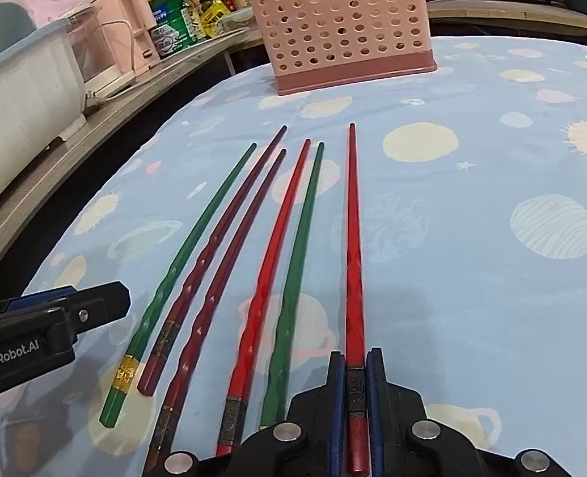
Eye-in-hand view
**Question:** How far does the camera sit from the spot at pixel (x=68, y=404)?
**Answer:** 16 centimetres

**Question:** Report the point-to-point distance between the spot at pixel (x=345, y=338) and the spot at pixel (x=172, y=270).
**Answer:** 12 centimetres

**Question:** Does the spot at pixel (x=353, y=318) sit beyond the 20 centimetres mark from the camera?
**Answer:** no

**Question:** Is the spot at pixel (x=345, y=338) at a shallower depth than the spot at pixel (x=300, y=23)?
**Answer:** yes

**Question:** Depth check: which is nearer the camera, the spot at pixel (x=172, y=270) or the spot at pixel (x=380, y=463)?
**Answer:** the spot at pixel (x=380, y=463)

